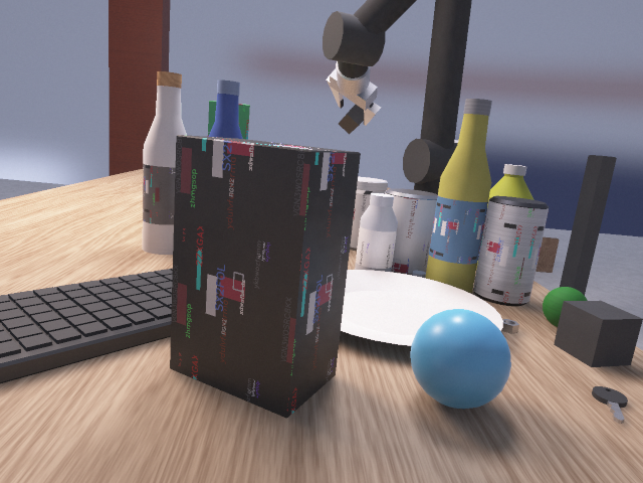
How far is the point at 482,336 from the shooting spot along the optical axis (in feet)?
0.979

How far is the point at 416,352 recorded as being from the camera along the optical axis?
315 mm

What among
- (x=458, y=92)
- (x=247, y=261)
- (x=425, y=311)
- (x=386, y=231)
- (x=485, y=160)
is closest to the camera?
(x=247, y=261)

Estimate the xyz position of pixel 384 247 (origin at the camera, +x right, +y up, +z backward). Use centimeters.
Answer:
(8.0, -0.7, -59.3)

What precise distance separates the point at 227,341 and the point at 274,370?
0.127 feet

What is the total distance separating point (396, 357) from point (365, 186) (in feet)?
1.232

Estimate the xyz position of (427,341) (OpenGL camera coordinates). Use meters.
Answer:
(0.070, -0.066, -0.309)

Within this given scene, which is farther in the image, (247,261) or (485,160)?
(485,160)

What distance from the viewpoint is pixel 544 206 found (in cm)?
52.8

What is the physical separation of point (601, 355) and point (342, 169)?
295 mm

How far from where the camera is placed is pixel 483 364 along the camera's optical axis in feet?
0.957

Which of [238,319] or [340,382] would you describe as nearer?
[238,319]

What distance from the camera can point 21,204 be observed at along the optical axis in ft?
2.754

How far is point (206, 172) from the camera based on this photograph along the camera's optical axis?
0.959ft

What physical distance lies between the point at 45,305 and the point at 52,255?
21.7cm

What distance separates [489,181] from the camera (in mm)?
551

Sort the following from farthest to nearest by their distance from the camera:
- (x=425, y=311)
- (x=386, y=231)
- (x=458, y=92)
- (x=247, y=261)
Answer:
(x=458, y=92) > (x=386, y=231) > (x=425, y=311) > (x=247, y=261)

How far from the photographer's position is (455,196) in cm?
54.9

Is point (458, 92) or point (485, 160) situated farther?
point (458, 92)

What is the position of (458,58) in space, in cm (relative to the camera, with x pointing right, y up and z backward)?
(22.3, 29.7, -76.3)

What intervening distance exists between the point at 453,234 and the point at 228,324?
340 mm

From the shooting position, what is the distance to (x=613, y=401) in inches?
13.59

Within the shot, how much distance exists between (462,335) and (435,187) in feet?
1.746
